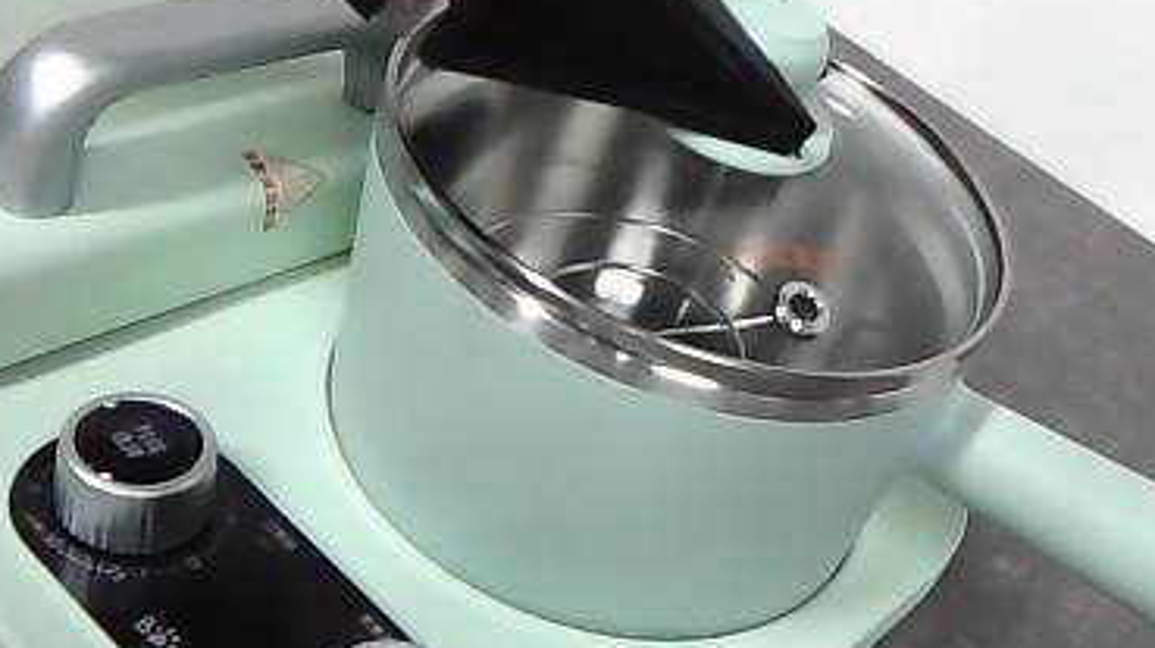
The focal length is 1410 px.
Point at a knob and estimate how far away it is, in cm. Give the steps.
Position in the image: (136, 455)
Edges: (134, 396), (134, 555)
Span in the image = 555 - 396 = 159 px
Physical span ≈ 3.7 cm
Depth = focal length × physical span / span in the image = 1410 × 3.7 / 159 = 32.8 cm
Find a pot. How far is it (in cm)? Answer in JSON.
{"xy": [643, 361], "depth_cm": 29.0}
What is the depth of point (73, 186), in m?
0.339
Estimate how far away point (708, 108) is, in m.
0.319
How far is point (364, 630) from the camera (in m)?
0.320
